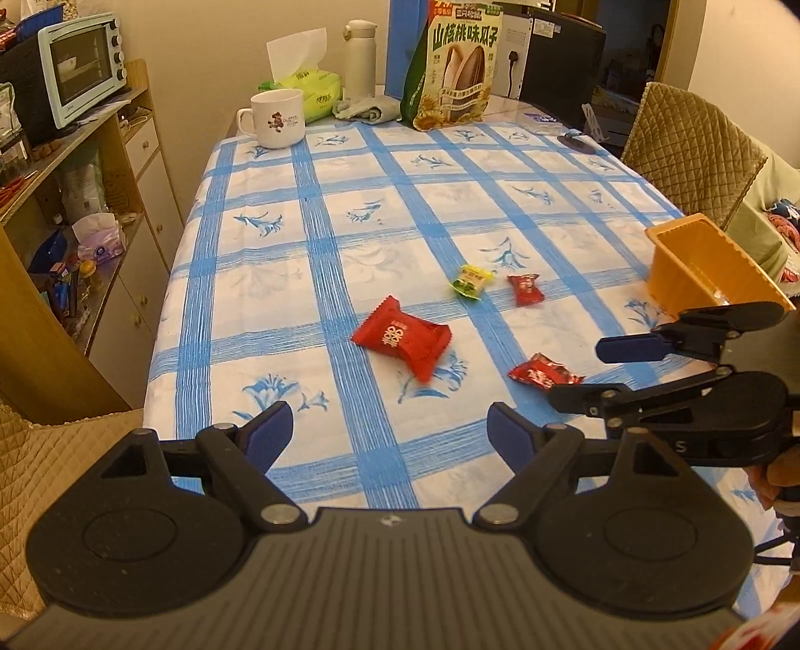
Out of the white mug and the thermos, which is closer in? The white mug.
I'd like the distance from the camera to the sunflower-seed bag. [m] 0.543 meters.
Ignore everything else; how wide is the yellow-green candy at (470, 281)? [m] 0.026 meters.
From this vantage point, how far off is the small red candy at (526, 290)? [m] 0.310 meters.
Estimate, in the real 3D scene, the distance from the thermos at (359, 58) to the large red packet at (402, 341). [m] 0.688 meters.
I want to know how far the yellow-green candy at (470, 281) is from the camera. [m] 0.315 meters.
